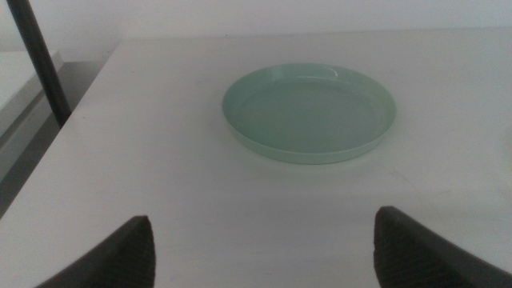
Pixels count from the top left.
the mint green bowl at pixel (310,112) offset from gripper (L/R) ... 58 mm to the right
fingertips to the mint green bowl at pixel (310,112) along approach axis ... 298 mm
camera depth of the dark pole at pixel (50,89) ... 400 mm
